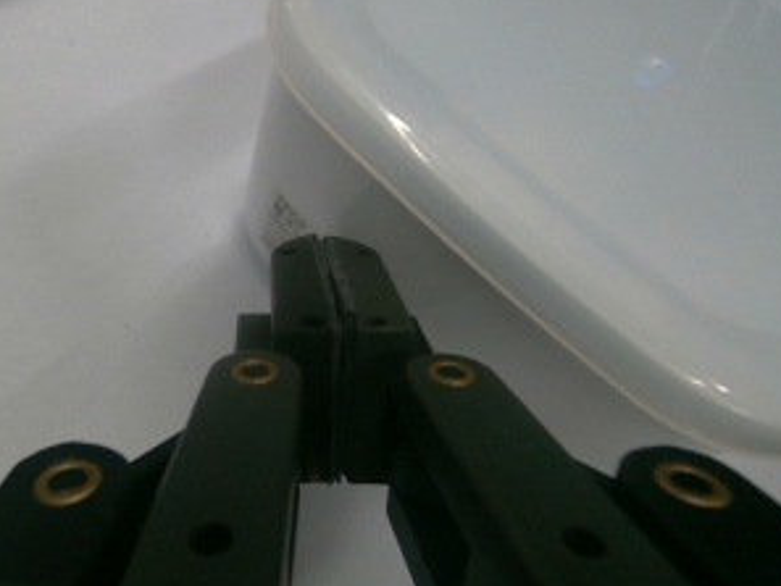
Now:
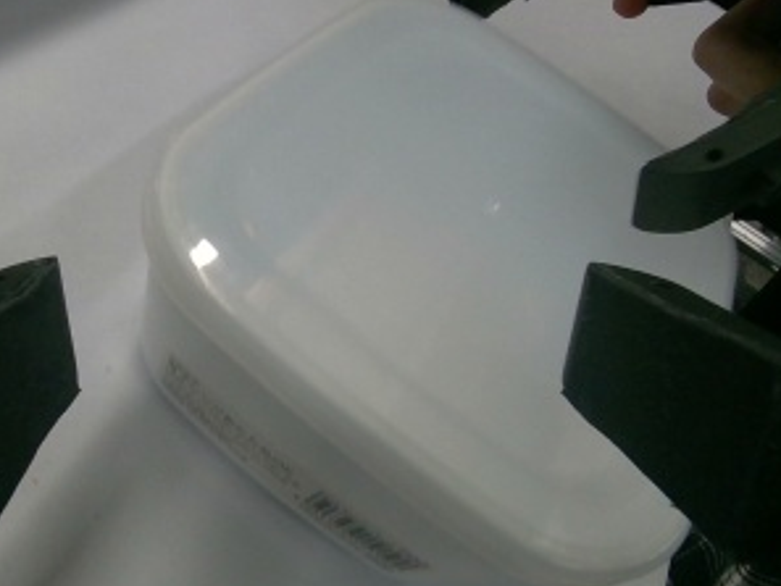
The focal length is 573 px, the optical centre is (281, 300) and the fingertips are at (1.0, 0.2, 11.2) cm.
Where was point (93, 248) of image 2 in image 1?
[193, 131]
